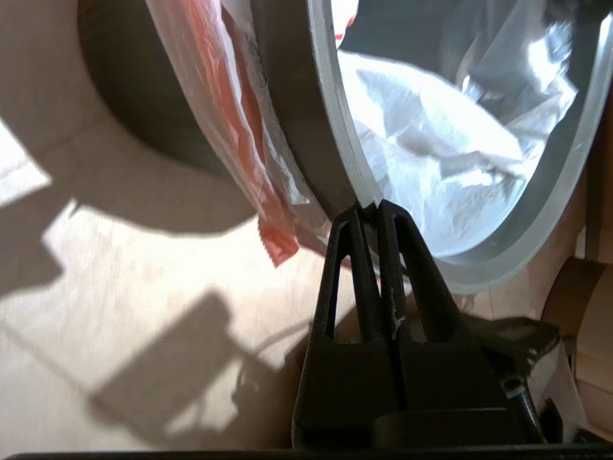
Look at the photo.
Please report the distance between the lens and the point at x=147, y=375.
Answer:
40.7 cm from the camera.
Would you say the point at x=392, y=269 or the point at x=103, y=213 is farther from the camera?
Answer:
The point at x=103, y=213 is more distant.
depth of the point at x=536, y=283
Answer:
It's 109.1 cm away.
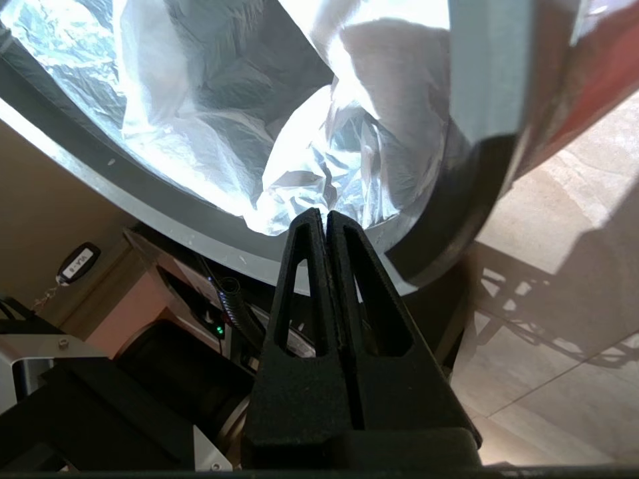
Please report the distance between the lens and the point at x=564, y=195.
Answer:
43.1 cm from the camera.
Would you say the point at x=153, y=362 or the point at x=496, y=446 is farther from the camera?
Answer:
The point at x=496, y=446 is more distant.
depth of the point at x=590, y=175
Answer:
It's 39.7 cm away.
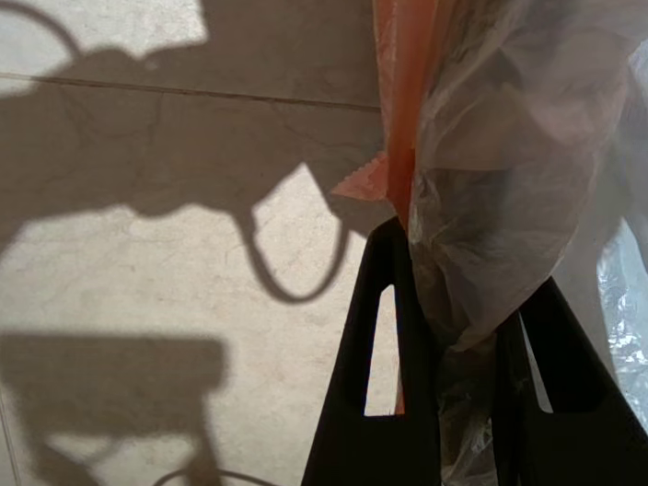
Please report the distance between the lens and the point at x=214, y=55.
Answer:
34.9 cm from the camera.
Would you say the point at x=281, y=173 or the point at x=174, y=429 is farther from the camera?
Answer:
The point at x=174, y=429 is more distant.
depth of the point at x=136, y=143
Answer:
It's 36.9 cm away.
